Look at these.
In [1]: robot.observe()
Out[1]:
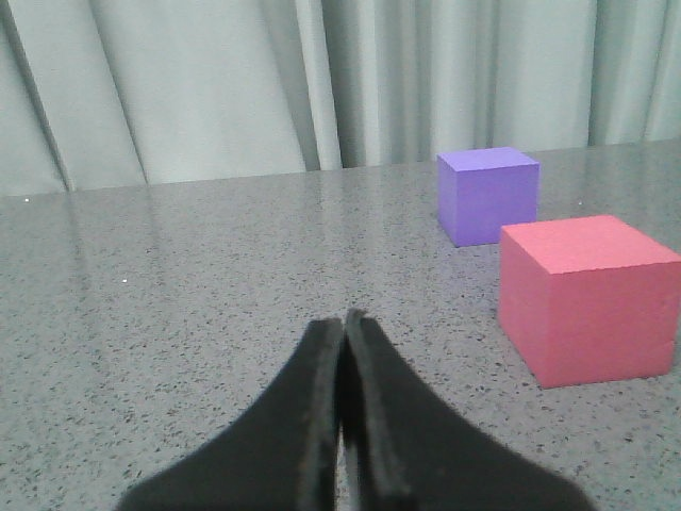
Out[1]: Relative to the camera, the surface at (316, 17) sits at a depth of 57.5 centimeters.
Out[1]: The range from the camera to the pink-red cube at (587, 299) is 22.5 centimeters.
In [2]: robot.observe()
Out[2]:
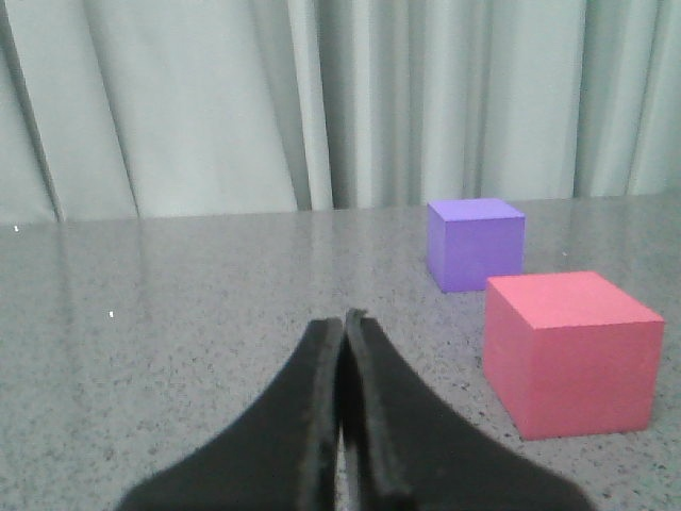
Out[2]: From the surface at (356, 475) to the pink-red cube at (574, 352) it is 17.7 centimeters.
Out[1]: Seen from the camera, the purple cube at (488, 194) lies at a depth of 38.2 centimeters.
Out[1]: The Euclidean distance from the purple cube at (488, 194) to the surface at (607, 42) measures 38.0 centimeters.
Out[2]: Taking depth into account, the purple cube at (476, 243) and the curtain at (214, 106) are 36.6 centimeters apart.
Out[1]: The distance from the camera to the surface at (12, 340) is 32.4 centimeters.
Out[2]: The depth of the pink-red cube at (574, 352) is 23.2 centimeters.
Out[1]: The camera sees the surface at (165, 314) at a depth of 33.5 centimeters.
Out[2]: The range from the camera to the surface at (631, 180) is 67.8 centimeters.
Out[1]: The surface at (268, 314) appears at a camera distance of 32.4 centimeters.
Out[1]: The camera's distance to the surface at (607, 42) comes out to 62.9 centimeters.
